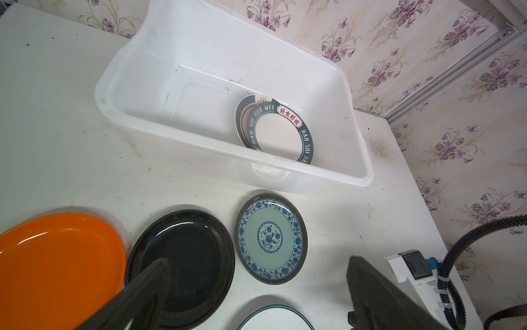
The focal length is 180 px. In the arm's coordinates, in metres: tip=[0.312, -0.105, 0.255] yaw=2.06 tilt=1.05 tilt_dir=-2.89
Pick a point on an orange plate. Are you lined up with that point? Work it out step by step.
Orange plate: at (57, 262)
Spot straight below the gripper: (202, 276)
Offset right in the image: about -0.175 m
Offset up in the image: about 0.013 m
Image right, in the arm's axes = (cos(yaw), sin(yaw)) = (cos(2.06), sin(2.06)) = (-0.470, 0.883)
Image up, in the arm's axes = (-sin(yaw), cos(yaw)) = (-0.883, -0.470)
Move = offset right * image right + offset up * image up = -0.175 * (-0.470, 0.883) + 0.013 * (-0.883, -0.470) = (0.071, -0.161) m
New position = tip + move = (0.312, -0.105) + (0.071, -0.161) = (0.383, -0.266) m
Distance to move = sqrt(0.071^2 + (-0.161)^2) = 0.176 m
Lined up (within 0.02 m)? 0.176 >= 0.02, so no
